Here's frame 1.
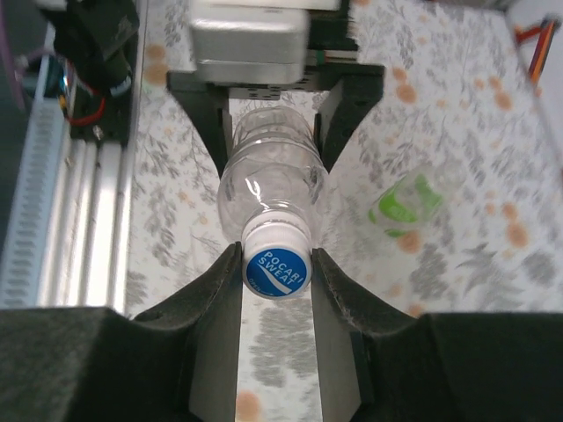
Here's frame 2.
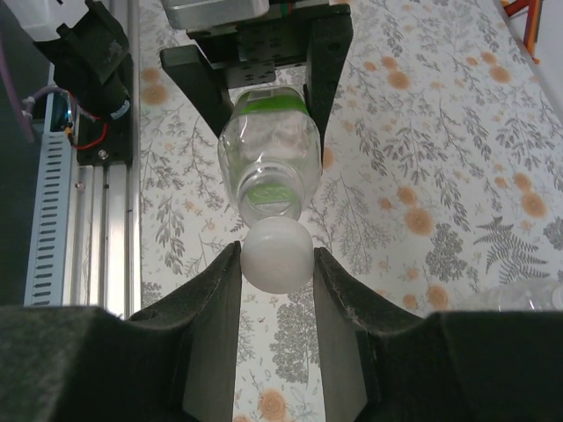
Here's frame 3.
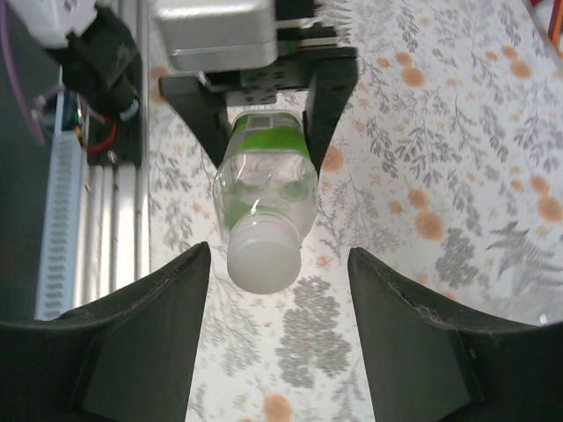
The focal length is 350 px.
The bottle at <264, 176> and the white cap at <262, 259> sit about 51 mm from each other.
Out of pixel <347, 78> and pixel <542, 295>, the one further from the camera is pixel <542, 295>.
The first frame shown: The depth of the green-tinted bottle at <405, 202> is 401 mm.
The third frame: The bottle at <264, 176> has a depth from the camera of 180 mm.
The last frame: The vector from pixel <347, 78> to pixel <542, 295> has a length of 462 mm.
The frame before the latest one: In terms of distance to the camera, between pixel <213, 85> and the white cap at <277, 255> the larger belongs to pixel <213, 85>.
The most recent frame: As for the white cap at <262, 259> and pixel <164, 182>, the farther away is pixel <164, 182>.
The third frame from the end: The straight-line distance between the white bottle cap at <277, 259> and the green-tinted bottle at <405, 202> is 301 mm.
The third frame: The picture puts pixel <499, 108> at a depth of 569 mm.
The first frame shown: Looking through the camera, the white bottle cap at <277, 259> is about 138 mm away.
